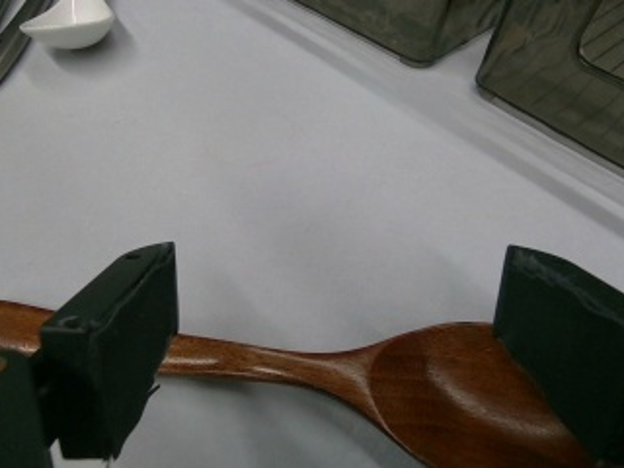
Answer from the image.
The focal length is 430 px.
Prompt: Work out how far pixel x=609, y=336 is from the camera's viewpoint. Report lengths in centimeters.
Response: Looks like 6.6 centimeters.

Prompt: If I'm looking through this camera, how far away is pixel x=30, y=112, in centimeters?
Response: Its depth is about 18.6 centimeters.

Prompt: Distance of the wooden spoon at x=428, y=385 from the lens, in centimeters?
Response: 11.3 centimeters or so.

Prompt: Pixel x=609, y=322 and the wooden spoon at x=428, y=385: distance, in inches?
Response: Estimated: 2.2 inches.

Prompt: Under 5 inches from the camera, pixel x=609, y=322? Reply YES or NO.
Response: YES

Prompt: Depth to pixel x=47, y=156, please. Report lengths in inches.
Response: Pixel x=47, y=156 sits about 6.7 inches away.

